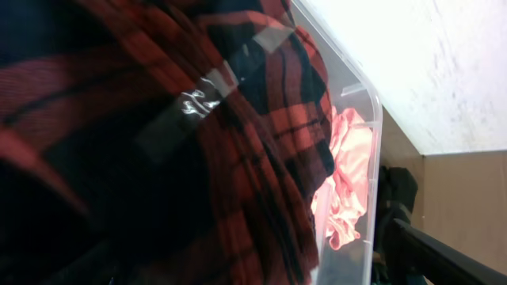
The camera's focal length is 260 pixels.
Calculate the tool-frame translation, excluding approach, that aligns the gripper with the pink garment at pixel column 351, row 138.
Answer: 14.7 centimeters right; 9.5 centimeters down
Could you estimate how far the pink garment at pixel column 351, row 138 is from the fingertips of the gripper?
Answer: roughly 33.7 centimeters
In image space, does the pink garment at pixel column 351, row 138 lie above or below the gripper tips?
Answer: above
